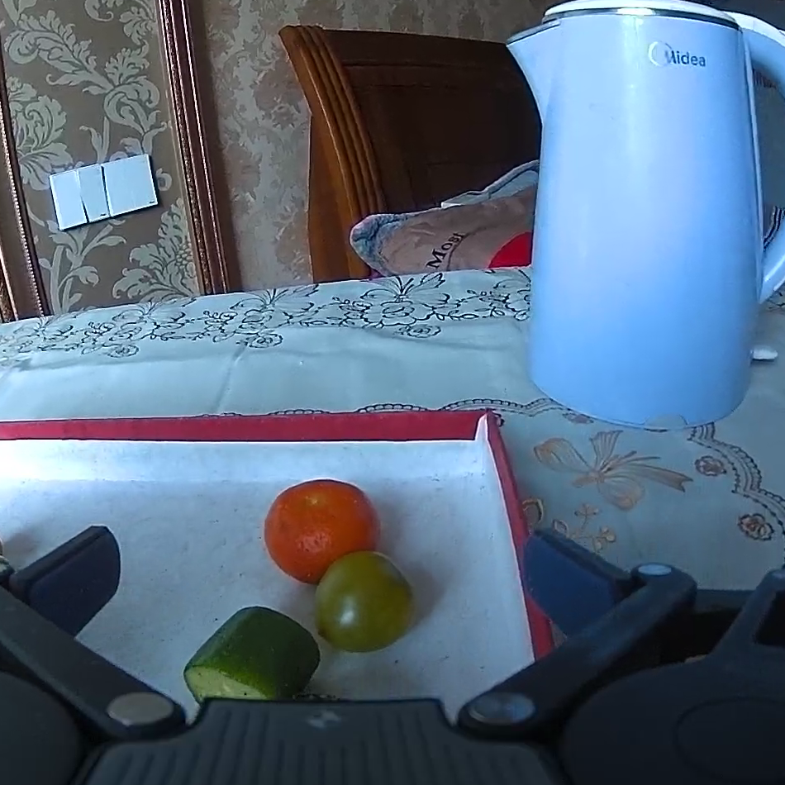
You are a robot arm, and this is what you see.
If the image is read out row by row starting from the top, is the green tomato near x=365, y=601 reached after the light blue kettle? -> Yes
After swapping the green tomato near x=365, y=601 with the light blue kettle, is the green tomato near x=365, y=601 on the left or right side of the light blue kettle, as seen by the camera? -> Right
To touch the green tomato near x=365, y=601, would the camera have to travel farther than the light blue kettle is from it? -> No
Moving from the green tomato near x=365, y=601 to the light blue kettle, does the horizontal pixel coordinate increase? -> Yes
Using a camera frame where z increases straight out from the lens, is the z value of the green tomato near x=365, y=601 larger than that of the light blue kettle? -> No
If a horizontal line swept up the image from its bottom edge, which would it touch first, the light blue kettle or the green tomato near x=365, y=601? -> The green tomato
